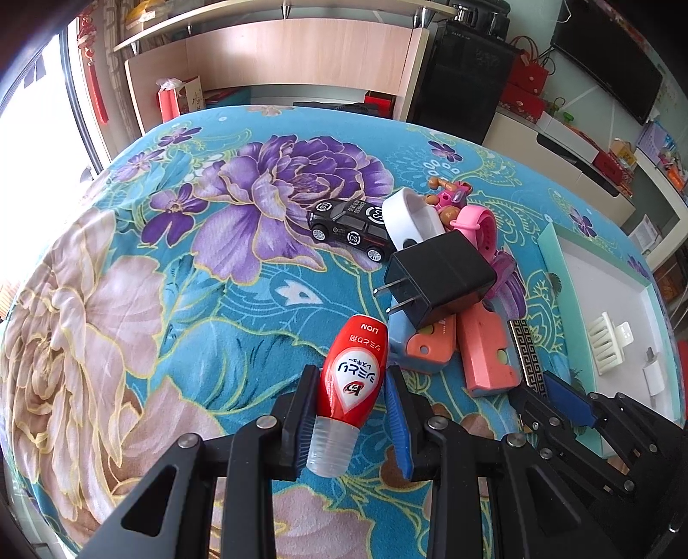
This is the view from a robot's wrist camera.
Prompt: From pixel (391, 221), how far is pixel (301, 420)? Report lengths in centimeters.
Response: 13.0cm

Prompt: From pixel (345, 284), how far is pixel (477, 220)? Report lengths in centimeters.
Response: 9.9cm

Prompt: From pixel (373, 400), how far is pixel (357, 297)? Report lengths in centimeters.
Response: 7.6cm

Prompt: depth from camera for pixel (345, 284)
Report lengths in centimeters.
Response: 17.2cm

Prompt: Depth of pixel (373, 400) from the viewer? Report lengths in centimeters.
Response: 10.9cm

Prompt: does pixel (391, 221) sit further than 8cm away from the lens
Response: Yes

